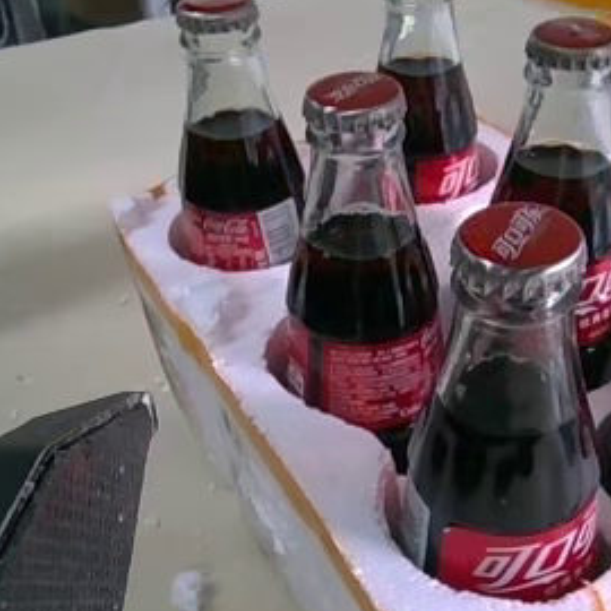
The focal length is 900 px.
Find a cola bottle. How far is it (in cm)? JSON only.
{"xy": [365, 333], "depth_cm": 25.5}
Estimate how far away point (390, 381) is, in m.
0.26
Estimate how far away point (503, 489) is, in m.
0.20
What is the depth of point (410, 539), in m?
0.22
